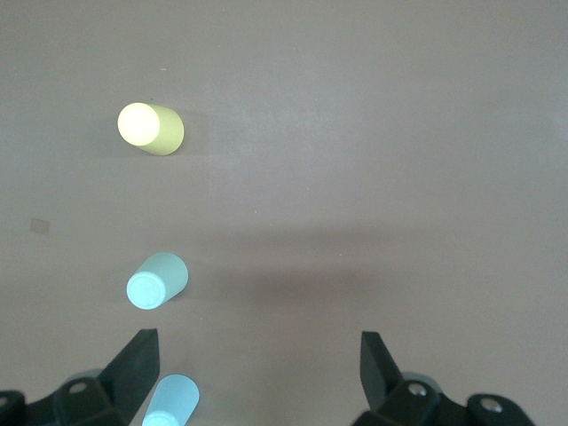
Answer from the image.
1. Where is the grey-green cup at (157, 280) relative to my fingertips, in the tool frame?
left by 16.9 centimetres, then down by 7.1 centimetres, then forward by 31.9 centimetres
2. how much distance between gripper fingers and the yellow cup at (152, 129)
roughly 37.7 centimetres
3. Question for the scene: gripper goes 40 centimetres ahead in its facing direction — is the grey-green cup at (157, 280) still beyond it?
no
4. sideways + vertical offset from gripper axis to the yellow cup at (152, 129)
left by 16.4 centimetres, then up by 13.8 centimetres
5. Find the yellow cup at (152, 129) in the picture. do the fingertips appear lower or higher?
lower
